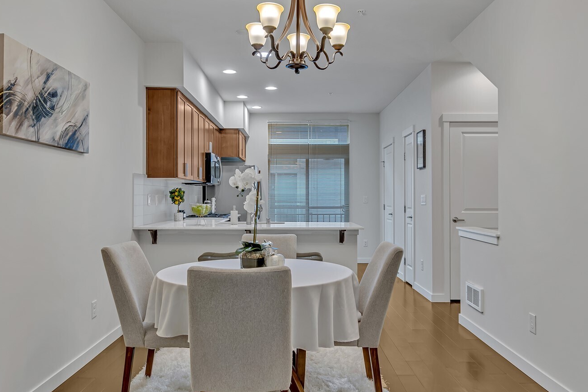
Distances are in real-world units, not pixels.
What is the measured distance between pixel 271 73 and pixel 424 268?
9.47 feet

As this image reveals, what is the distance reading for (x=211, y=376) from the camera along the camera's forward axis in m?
1.68

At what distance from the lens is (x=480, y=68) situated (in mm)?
3592

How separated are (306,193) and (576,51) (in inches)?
214

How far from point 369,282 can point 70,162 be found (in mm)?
2028

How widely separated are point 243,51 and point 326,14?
2104mm

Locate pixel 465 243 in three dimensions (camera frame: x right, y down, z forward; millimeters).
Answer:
(1509, 420, 3815)

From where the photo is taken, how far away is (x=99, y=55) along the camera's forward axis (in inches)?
124

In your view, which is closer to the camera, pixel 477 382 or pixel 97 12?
pixel 477 382

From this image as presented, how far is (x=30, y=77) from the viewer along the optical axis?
227 cm

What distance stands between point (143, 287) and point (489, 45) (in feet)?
10.1

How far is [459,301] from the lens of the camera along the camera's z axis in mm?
4778

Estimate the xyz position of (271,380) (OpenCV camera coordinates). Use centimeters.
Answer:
(-9, 73, 170)

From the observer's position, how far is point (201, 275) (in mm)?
1602

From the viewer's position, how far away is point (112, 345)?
10.8 ft

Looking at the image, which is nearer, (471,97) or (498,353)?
(498,353)

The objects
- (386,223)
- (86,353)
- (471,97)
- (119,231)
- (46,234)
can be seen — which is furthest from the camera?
(386,223)

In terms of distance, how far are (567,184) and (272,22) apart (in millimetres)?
1836

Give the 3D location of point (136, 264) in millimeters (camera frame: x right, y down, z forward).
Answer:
(-949, 414, 2586)

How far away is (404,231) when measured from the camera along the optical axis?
5.91m

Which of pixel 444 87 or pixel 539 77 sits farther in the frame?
pixel 444 87

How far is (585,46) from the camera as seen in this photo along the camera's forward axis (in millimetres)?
2277

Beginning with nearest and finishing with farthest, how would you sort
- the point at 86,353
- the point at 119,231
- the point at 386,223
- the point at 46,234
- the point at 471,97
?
1. the point at 46,234
2. the point at 86,353
3. the point at 119,231
4. the point at 471,97
5. the point at 386,223
